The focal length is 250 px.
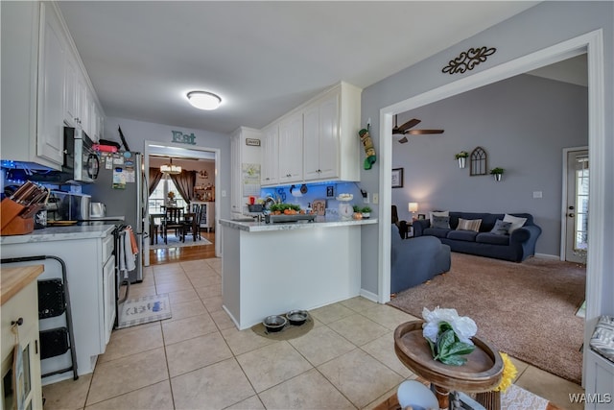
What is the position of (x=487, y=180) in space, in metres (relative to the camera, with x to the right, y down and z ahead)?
(4.07, -0.56, 5.59)

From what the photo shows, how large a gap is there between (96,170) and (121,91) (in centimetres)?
102

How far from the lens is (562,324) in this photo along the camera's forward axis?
2.27 meters

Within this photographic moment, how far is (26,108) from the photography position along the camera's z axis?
153cm

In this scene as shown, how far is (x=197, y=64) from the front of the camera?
2.45 meters

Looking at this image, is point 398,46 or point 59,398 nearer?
point 59,398

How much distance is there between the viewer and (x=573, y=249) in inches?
176

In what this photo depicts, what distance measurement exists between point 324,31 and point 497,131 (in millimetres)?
5316

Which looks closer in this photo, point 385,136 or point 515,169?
point 385,136

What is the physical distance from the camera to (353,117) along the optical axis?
2.98 meters

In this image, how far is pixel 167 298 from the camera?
9.57 ft

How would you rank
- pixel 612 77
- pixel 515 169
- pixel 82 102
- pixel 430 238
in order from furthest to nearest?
1. pixel 515 169
2. pixel 430 238
3. pixel 82 102
4. pixel 612 77

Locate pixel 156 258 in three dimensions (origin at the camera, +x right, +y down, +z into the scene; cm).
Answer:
(-289, 104, 479)

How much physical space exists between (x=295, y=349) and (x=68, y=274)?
160cm

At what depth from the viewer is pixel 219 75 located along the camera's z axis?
2.67 m

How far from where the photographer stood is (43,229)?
66.6 inches

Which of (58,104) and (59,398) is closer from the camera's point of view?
(59,398)

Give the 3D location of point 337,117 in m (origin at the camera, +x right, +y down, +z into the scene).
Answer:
(0.36, -1.04, 2.96)

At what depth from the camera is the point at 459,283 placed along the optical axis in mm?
3396

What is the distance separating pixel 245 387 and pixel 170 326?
44.6 inches

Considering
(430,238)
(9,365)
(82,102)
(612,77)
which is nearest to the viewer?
(9,365)

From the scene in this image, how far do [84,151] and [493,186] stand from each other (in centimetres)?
698

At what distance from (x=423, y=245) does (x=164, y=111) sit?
4.20 metres
